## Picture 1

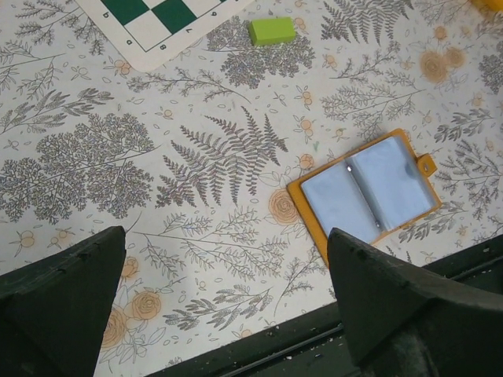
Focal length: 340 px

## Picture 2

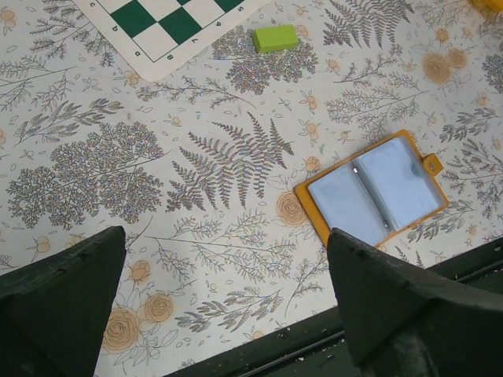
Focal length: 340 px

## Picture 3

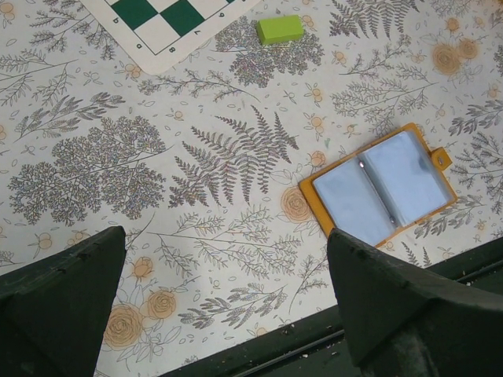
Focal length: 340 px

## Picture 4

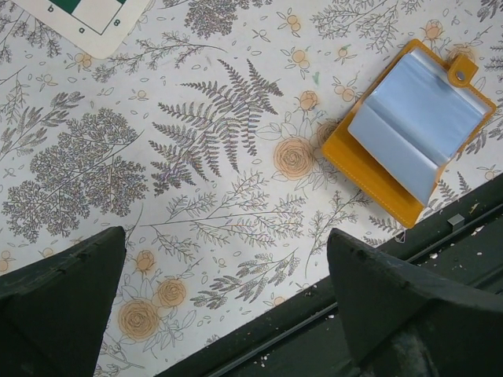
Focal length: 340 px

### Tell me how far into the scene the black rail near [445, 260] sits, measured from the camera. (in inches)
13.0 inches

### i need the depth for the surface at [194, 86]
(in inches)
12.7 inches

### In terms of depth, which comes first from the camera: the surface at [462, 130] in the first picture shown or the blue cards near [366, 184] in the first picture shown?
The blue cards near [366, 184] in the first picture shown

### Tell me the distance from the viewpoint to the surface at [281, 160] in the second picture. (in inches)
15.1 inches

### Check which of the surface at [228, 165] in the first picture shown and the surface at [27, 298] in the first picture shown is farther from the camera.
The surface at [228, 165] in the first picture shown

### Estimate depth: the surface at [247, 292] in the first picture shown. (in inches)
13.4 inches

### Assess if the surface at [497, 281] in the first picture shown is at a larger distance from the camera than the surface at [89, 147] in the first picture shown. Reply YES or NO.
YES

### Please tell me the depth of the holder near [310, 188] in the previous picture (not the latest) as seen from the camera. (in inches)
14.6 inches

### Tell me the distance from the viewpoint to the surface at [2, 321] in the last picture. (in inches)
2.6 inches

